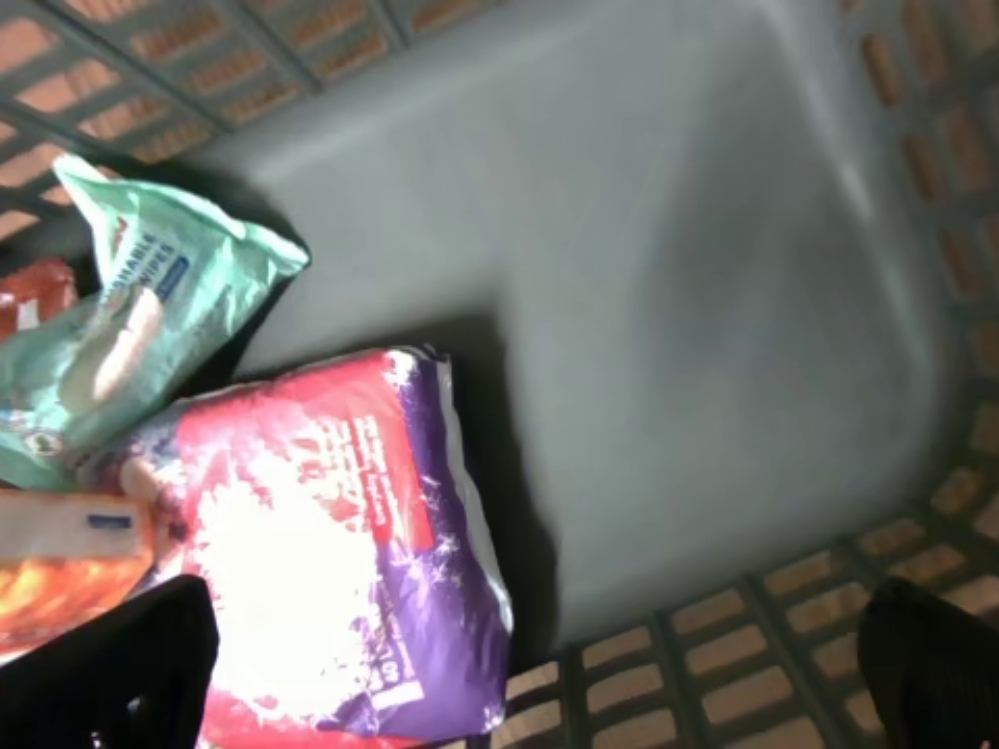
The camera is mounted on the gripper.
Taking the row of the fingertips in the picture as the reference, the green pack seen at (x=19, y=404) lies above it.
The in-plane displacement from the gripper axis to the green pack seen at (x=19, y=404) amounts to 6.3 inches left and 1.1 inches down.
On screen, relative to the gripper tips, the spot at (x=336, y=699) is lower.
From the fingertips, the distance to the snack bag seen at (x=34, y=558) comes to 6.5 inches.
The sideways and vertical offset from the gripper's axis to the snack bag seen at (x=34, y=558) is 5.4 inches left and 2.1 inches down.
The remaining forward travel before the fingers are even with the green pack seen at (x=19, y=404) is 4.4 inches.
